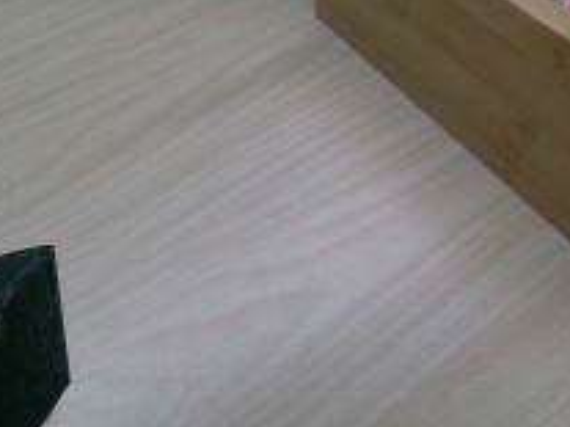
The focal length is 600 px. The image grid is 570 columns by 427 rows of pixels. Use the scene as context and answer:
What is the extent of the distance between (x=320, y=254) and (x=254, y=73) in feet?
0.372

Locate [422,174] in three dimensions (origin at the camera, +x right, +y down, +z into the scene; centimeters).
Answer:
(6.0, -1.7, 25.8)

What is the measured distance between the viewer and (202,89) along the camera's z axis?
0.297 metres

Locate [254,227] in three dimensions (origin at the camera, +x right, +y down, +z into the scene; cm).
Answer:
(-1.2, 0.6, 24.5)

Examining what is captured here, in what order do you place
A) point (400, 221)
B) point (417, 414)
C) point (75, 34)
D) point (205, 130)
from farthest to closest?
point (75, 34)
point (205, 130)
point (400, 221)
point (417, 414)

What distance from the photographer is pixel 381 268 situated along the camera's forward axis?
23.1 centimetres

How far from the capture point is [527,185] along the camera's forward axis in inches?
9.57

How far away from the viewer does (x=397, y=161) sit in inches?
10.39

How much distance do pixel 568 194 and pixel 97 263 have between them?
0.184 m

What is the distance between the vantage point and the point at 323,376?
0.205 metres

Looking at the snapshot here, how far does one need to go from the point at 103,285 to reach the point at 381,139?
13.5cm

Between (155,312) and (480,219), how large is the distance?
135 millimetres

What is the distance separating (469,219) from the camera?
24.3cm

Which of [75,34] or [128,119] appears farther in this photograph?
[75,34]

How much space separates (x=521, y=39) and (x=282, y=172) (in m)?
0.108

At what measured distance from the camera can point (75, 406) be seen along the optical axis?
202 millimetres

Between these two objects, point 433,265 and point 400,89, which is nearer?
point 433,265

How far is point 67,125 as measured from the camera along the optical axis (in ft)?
0.935

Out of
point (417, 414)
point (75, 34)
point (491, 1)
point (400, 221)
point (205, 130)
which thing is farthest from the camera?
point (75, 34)

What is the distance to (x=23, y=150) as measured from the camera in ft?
0.906

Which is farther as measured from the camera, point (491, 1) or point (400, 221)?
point (400, 221)

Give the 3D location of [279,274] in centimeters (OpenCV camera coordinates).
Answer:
(-0.2, 2.4, 23.1)

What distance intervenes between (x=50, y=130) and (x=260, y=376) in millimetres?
159
